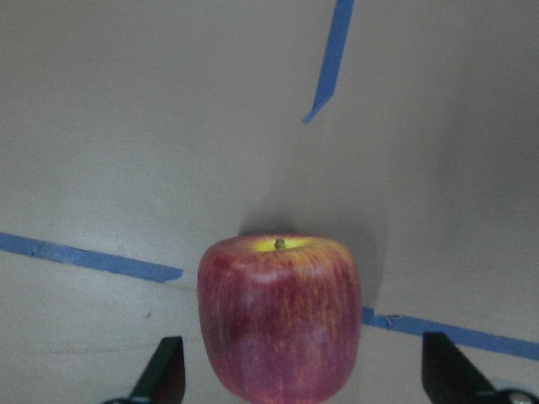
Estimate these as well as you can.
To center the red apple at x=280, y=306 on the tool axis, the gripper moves 0.8 cm to the left and 2.0 cm up.
